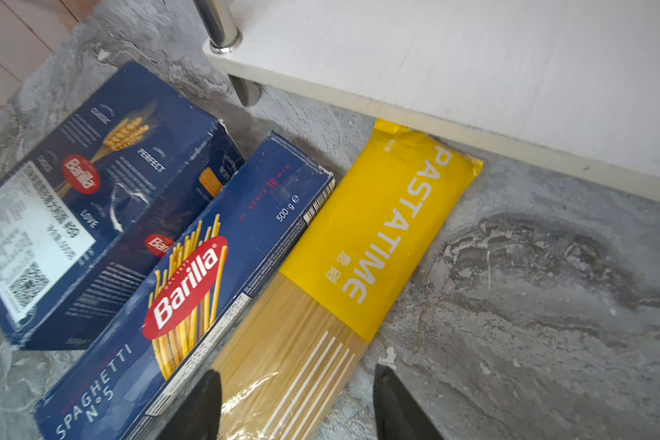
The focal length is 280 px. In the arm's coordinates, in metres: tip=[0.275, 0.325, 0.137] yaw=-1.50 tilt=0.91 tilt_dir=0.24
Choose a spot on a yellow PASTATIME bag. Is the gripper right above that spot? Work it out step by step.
Yellow PASTATIME bag: pixel (285, 363)
Going straight down, the gripper lands at: (330, 374)
Offset right in the picture ~ -0.029 m
Offset up in the picture ~ 0.006 m
Picture right, in the arm's axes = (cos(yaw), sin(yaw)) = (cos(-1.50), sin(-1.50)) = (0.071, -0.997)
Picture up, in the arm's axes = (-sin(yaw), cos(yaw)) = (0.997, 0.071)
Move = offset right * picture right + offset up * picture up = -0.029 * (0.071, -0.997) + 0.006 * (0.997, 0.071) = (0.004, 0.029) m
Goal = tip + move = (0.275, 0.325) + (0.004, 0.029) = (0.279, 0.354) m
Distance to move = sqrt(0.004**2 + 0.029**2) = 0.029 m
Lined up (within 0.02 m)? 0.029 >= 0.02, so no
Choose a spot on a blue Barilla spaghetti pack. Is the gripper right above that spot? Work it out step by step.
Blue Barilla spaghetti pack: pixel (66, 235)
Going straight down, the gripper lands at: (330, 374)
Offset right in the picture ~ -0.176 m
Offset up in the picture ~ 0.081 m
Picture right, in the arm's axes = (cos(yaw), sin(yaw)) = (cos(-1.50), sin(-1.50)) = (0.071, -0.997)
Picture up, in the arm's axes = (-sin(yaw), cos(yaw)) = (0.997, 0.071)
Move = offset right * picture right + offset up * picture up = -0.176 * (0.071, -0.997) + 0.081 * (0.997, 0.071) = (0.068, 0.181) m
Goal = tip + move = (0.275, 0.325) + (0.068, 0.181) = (0.343, 0.506) m
Distance to move = sqrt(0.068**2 + 0.181**2) = 0.193 m
Lined up (within 0.02 m)? 0.193 >= 0.02, so no
